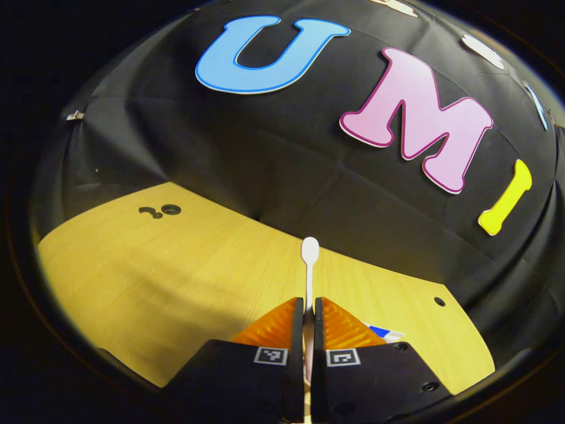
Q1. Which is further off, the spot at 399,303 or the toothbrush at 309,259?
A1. the spot at 399,303

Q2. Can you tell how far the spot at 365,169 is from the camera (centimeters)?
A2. 36.5 centimeters

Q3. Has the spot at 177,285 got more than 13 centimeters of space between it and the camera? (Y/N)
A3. Y

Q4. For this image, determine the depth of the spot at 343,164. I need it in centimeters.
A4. 37.3 centimeters

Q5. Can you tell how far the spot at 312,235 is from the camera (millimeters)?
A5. 489 millimeters

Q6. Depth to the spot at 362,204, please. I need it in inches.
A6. 16.0 inches

